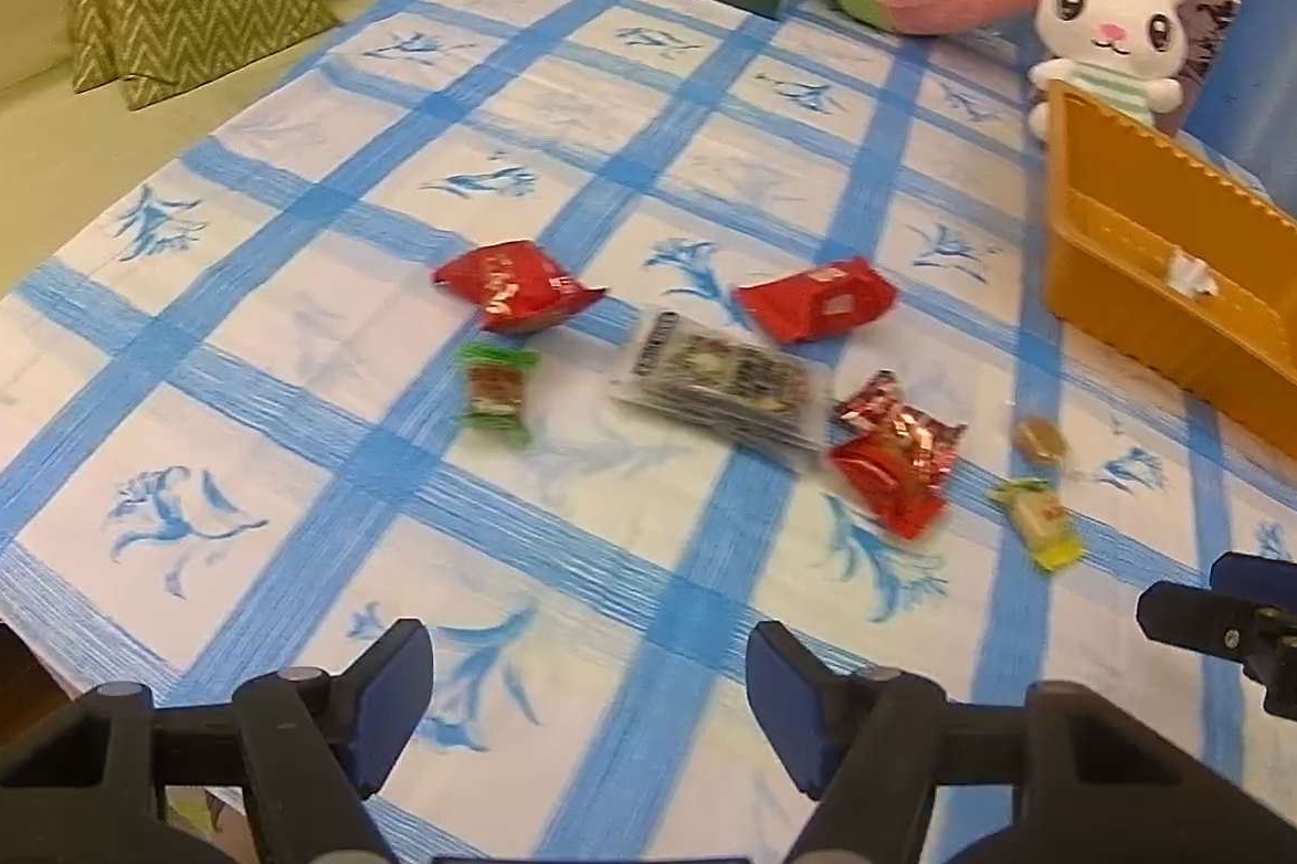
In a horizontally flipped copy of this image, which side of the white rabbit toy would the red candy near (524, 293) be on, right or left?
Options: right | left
right

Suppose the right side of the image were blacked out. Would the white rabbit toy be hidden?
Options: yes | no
yes

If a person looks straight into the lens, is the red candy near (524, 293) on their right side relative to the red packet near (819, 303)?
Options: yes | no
yes

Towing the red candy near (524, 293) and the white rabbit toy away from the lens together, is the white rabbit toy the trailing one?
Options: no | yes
no

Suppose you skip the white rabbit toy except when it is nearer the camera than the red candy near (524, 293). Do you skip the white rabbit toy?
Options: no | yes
yes

